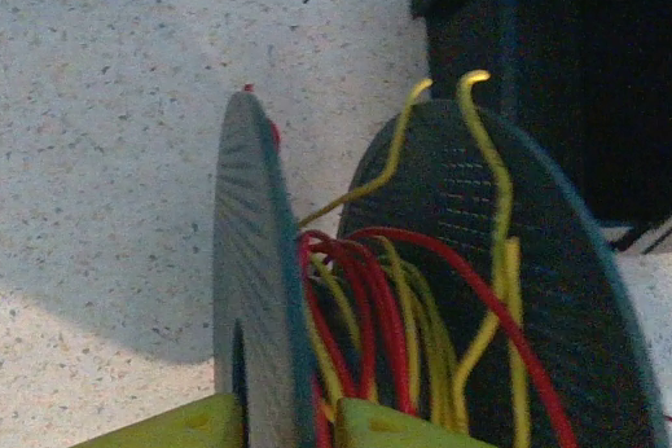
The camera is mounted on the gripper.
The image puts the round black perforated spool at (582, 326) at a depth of 125 mm.
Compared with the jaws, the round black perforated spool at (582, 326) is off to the right.
